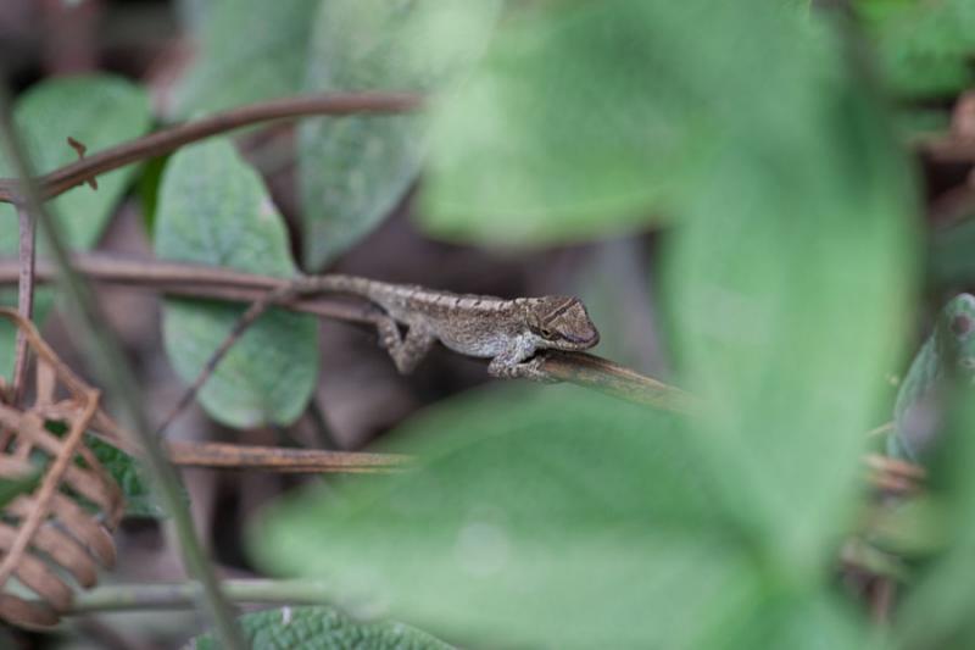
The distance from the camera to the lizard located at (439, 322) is 37.0 centimeters.
